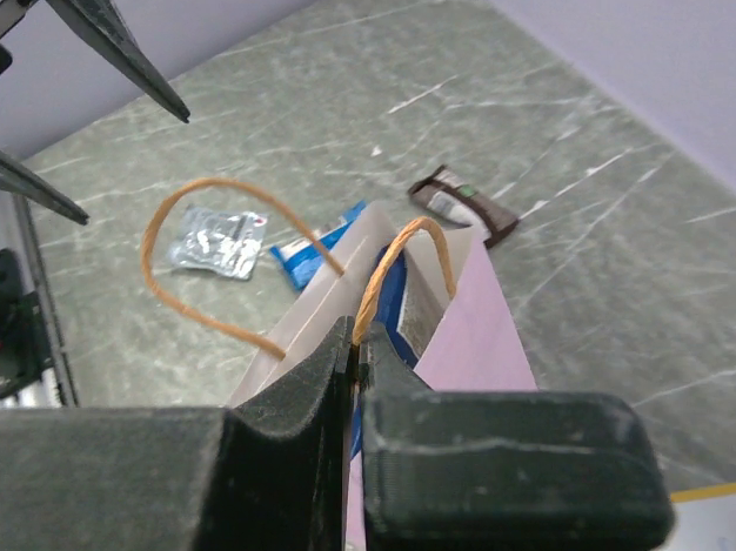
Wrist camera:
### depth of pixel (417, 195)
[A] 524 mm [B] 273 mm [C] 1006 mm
[A]

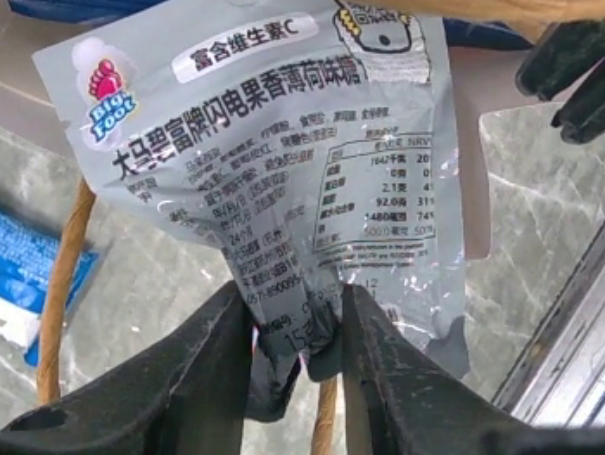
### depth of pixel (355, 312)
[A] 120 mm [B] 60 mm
[A]

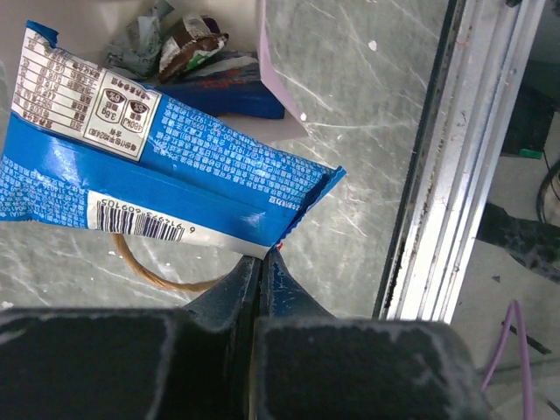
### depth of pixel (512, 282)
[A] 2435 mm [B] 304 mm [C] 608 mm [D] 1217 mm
[D]

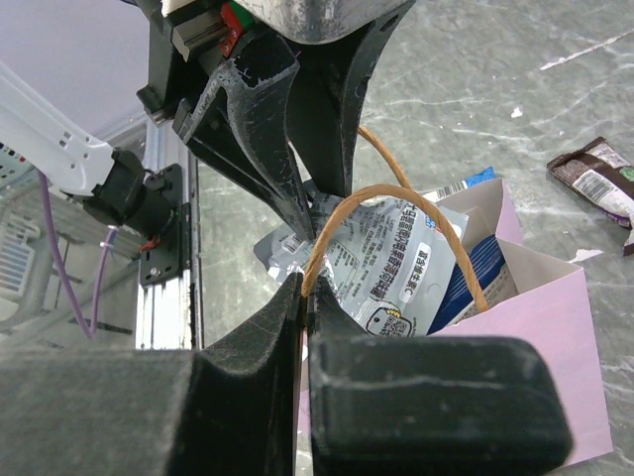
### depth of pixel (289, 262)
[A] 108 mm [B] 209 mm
[B]

